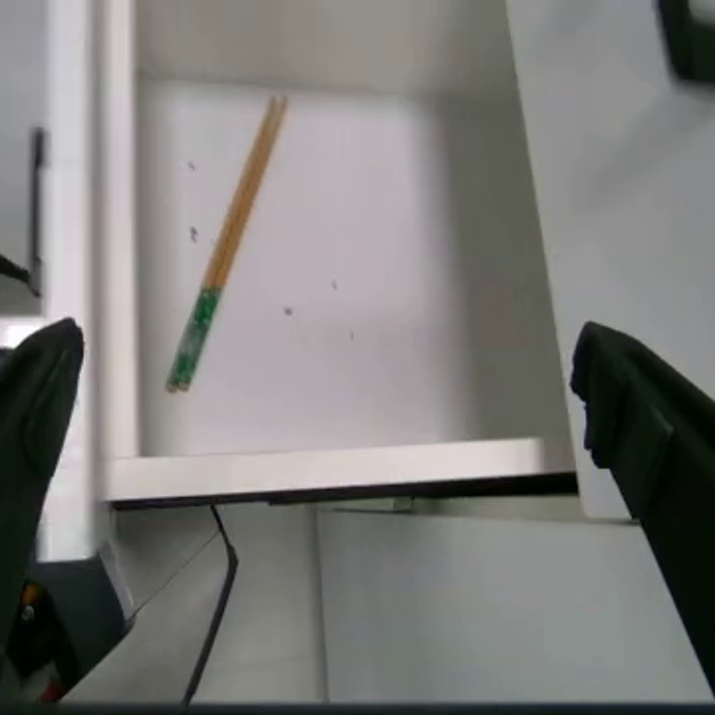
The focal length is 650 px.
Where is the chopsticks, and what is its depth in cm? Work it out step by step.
Location: (227, 251)
Endpoints: (175, 391), (280, 95)
Apparent size = √((280 − 175)² + (391 − 95)²) = 314 px
Actual size ≈ 22.7 cm
Depth = focal length × actual size / apparent size = 650 × 22.7 / 314 = 47.0 cm
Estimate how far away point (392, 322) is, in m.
0.454
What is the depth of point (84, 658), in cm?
50.9
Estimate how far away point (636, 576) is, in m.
0.249
